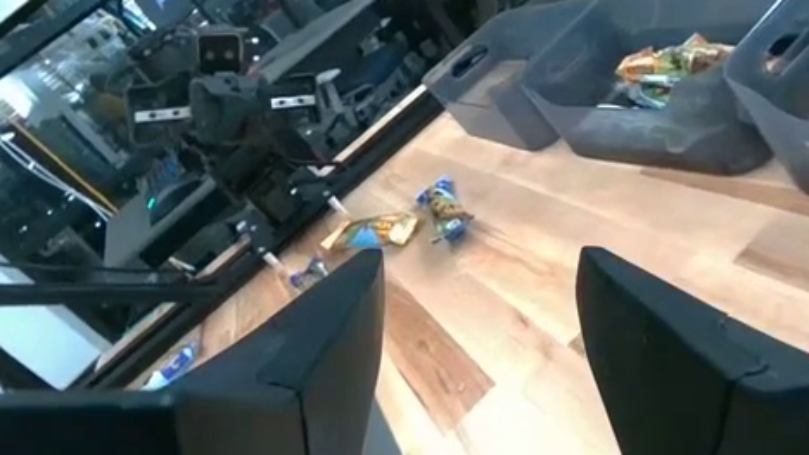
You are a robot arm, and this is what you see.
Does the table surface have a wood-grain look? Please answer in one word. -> Yes
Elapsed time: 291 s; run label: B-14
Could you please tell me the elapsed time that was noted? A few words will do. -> 291 seconds
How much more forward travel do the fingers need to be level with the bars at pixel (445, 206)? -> 37.3 cm ahead.
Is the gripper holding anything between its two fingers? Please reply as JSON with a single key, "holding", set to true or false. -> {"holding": false}
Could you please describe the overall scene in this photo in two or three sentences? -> Two dark gripper fingers reach over a light wood-patterned surface where a few small, colourful wrapped items are lying. Grey plastic bins stand at the upper right, and one of them holds more colourful wrappers. At the upper left, beyond the dark edge of the table, there is some black equipment in a cluttered room.
